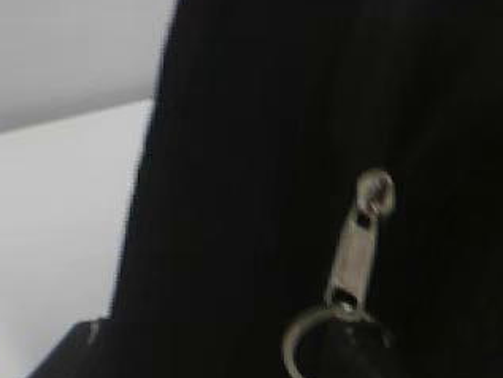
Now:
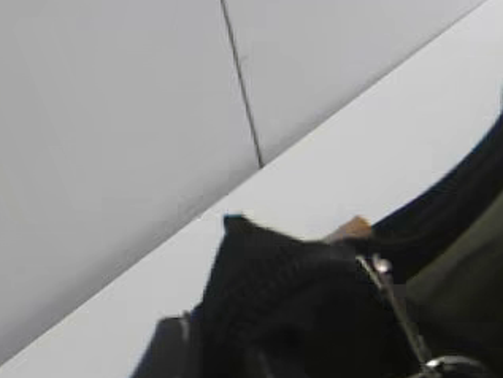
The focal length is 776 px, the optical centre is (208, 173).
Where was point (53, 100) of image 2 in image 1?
out of view
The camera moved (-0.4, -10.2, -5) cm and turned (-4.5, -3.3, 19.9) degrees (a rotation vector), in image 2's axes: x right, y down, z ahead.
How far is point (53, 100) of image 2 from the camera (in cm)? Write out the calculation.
Same point in image 1: out of view, so can't triangulate
Estimated depth ≈ 49.2 cm
